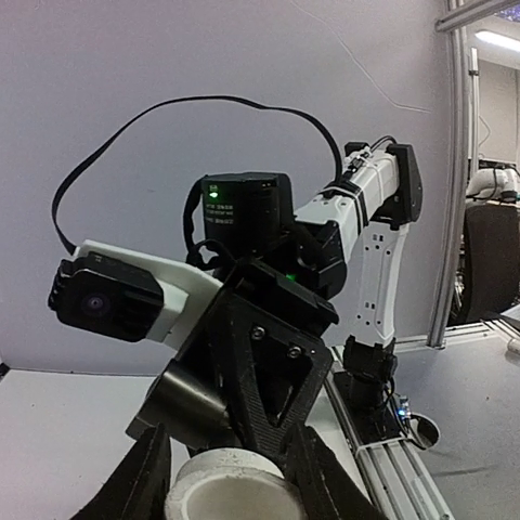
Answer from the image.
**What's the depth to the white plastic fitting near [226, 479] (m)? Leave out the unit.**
0.08

